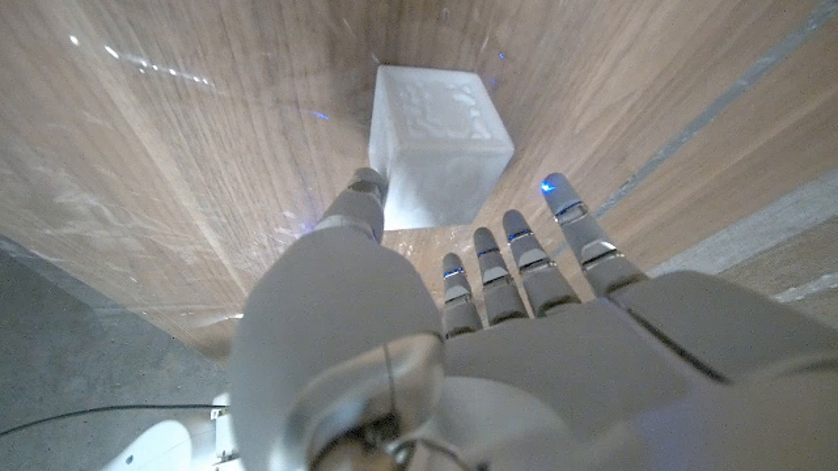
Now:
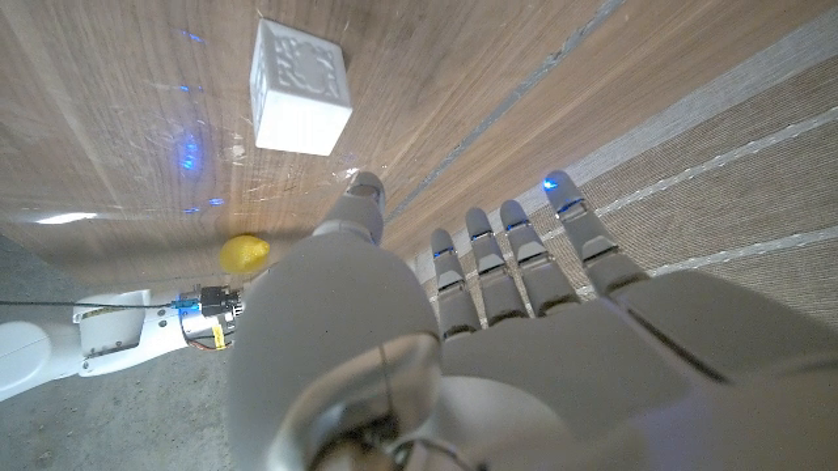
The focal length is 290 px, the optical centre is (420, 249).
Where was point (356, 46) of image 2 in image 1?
[499, 67]
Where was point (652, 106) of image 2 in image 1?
out of view
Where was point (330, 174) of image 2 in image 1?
[451, 245]
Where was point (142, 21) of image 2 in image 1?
[252, 106]
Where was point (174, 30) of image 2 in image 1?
[284, 108]
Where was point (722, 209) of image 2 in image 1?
out of view
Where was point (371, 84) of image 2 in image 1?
[513, 121]
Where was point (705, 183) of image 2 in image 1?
out of view
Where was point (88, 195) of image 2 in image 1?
[227, 297]
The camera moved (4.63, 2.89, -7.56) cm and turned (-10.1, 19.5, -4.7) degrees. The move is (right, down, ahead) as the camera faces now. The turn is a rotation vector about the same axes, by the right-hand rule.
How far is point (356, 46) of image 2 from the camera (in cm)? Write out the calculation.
Same point in image 1: (499, 67)
Lens distortion: small, but non-square pixels can throw off triangulation
Estimated depth: about 21.4 cm
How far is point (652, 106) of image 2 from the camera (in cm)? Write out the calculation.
Same point in image 1: out of view, so can't triangulate
Estimated depth: about 38.8 cm
